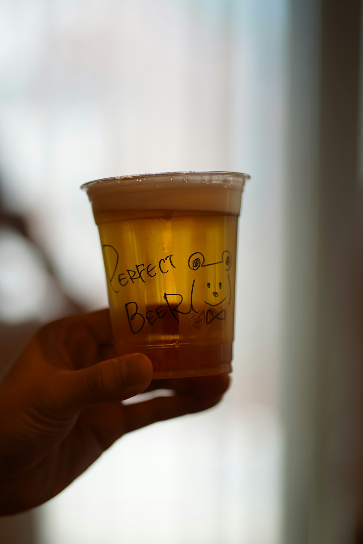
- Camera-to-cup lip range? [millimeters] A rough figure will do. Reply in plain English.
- From where the picture was taken, the cup lip is about 405 millimetres away.
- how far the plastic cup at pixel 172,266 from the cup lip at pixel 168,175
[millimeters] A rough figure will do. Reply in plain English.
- The vector from the plastic cup at pixel 172,266 to the cup lip at pixel 168,175 has a length of 49 millimetres.
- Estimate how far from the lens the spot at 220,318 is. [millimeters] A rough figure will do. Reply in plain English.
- The spot at 220,318 appears at a camera distance of 425 millimetres.
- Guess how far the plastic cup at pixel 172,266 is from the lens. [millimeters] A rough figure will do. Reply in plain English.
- The plastic cup at pixel 172,266 is at a depth of 410 millimetres.
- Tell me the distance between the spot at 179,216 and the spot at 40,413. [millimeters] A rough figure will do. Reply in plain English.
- A string stretched from the spot at 179,216 to the spot at 40,413 would measure 144 millimetres.
